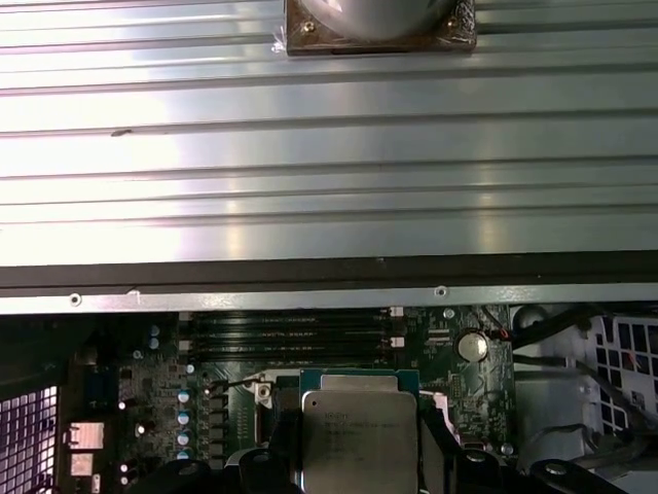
| estimated 3D distance, point 270,108 to point 583,107 | 0.254 m |
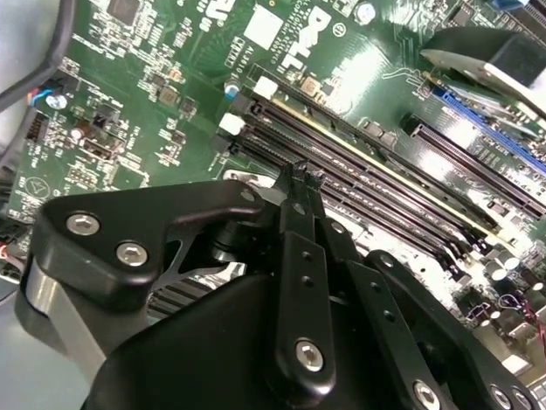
| estimated 3D distance, point 177,277 to point 278,192 | 0.055 m |
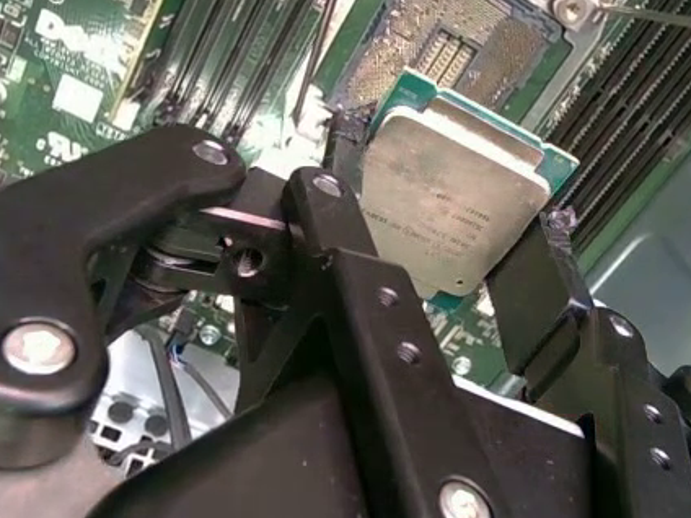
| estimated 3D distance, point 452,196 to point 49,466 | 0.102 m |
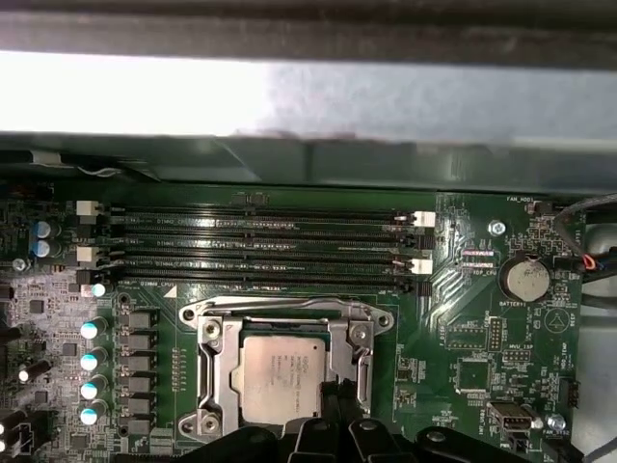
| estimated 3D distance, point 351,174 to point 511,200 | 0.089 m |
